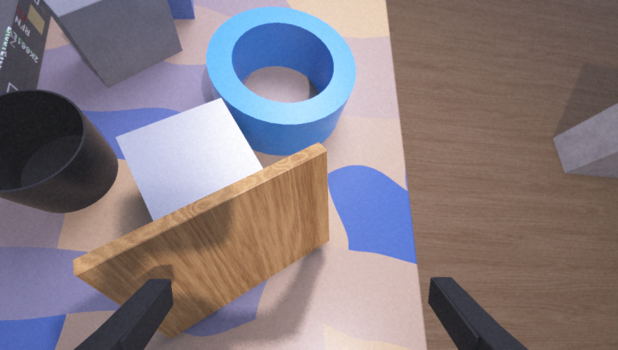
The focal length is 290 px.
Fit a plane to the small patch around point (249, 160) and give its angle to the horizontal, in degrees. 0°.
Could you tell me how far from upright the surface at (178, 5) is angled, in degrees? 0°.
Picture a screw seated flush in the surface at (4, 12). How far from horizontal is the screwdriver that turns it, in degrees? 90°.
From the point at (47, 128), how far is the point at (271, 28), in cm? 17.7 cm.
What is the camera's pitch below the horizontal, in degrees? 66°.
